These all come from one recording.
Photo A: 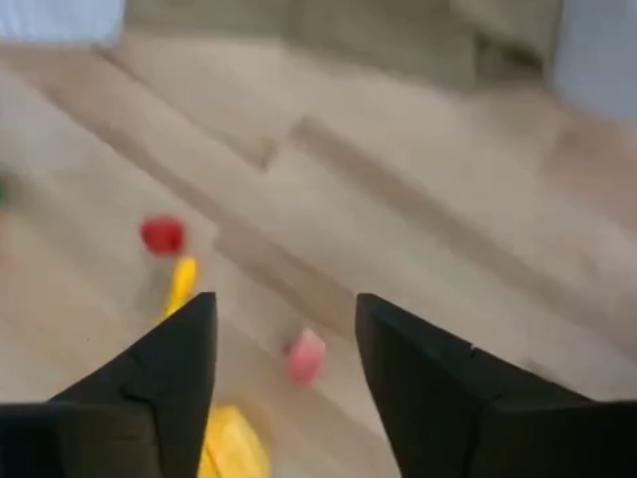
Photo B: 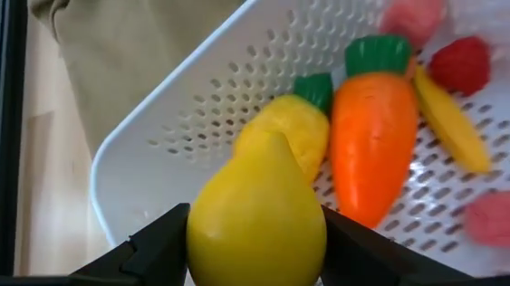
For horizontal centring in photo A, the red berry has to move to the right.
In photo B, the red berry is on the right.
